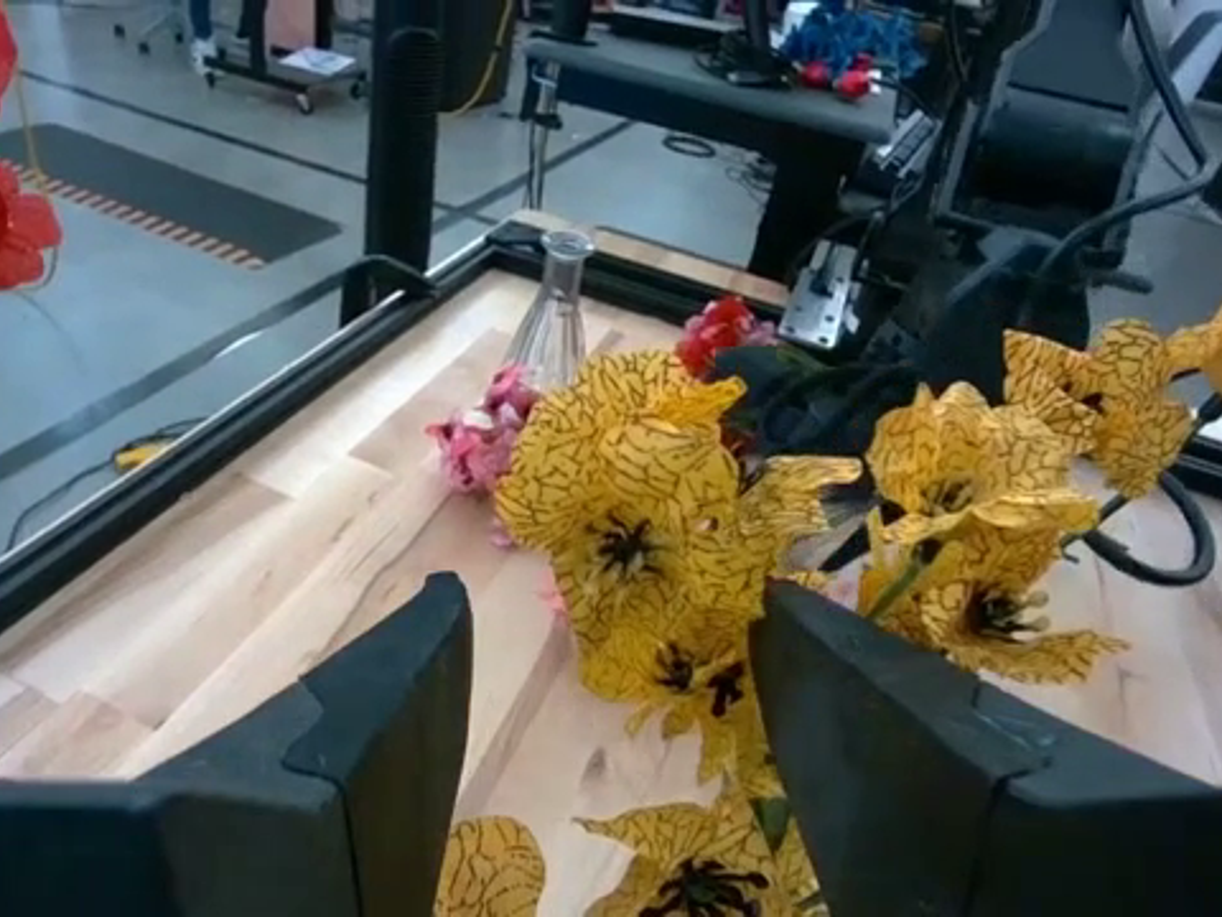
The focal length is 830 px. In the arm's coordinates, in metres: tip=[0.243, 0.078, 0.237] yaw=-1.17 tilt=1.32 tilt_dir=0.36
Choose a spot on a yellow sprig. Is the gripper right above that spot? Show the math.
Yellow sprig: pixel (660, 485)
Where the gripper would land: (606, 643)
Offset right in the image ~ 0.004 m
Offset up in the image ~ 0.009 m
Image right, in the arm's axes = (cos(yaw), sin(yaw)) = (cos(-1.17), sin(-1.17)) = (0.390, -0.921)
Image up, in the arm's axes = (-sin(yaw), cos(yaw)) = (0.921, 0.390)
Move = offset right * image right + offset up * image up = 0.004 * (0.390, -0.921) + 0.009 * (0.921, 0.390) = (0.010, 0.000) m
Goal = tip + move = (0.243, 0.078) + (0.010, 0.000) = (0.253, 0.078) m
Distance to move = sqrt(0.010**2 + 0.000**2) = 0.010 m
Lined up (within 0.02 m)? 0.010 < 0.02, so yes
